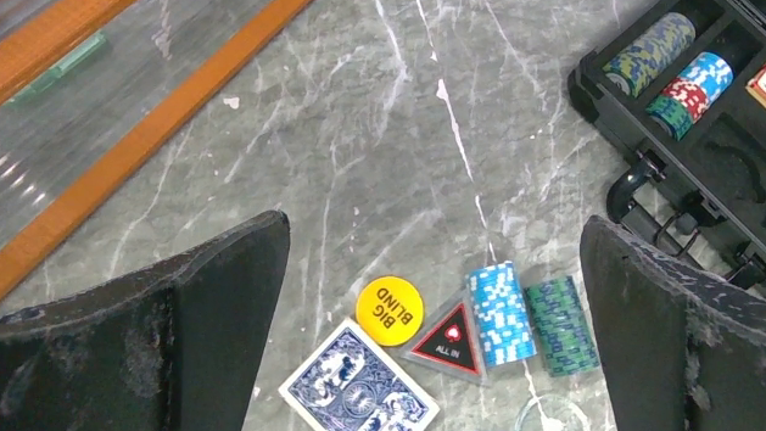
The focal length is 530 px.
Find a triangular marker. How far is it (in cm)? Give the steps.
Location: (445, 348)
Edge pixels: (441, 370), (467, 297)
Span in the image = √((467 - 441)² + (370 - 297)²) = 77 px
Real span ≈ 5.6 cm
Depth = focal length × real span / span in the image = 530 × 5.6 / 77 = 38.5 cm
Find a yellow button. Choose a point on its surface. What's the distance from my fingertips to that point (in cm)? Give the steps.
Where the fingertips would meet: at (431, 222), depth ≈ 14.9 cm
Yellow button: at (387, 300), depth ≈ 39.3 cm
Forward = object depth - fingertip depth = 39.3 - 14.9 = 24.4 cm
Right of the fingertips ≈ -4.2 cm
Down from the fingertips ≈ 8.7 cm
Total distance = √(forward² + right² + down²) = √(24.4² + (-4.2)² + 8.7²) = 26.2 cm
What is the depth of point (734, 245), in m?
0.452
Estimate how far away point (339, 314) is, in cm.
38.6
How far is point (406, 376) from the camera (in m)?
0.363
